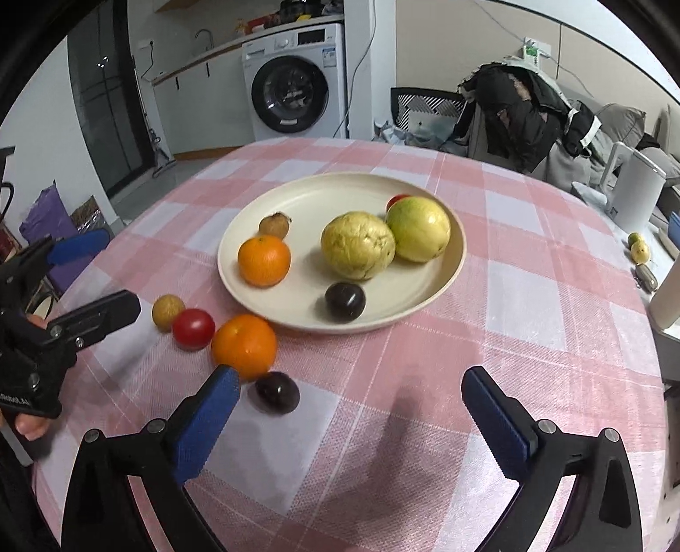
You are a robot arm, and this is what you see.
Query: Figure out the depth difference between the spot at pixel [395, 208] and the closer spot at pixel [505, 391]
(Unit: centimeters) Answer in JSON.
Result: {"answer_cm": 5.9}
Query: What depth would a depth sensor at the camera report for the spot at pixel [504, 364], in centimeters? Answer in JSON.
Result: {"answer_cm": 14.3}
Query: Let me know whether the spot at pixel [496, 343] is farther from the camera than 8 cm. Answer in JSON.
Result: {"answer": true}
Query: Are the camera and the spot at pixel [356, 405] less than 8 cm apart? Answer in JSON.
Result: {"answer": false}
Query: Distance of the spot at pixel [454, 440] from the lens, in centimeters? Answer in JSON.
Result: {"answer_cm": 11.6}
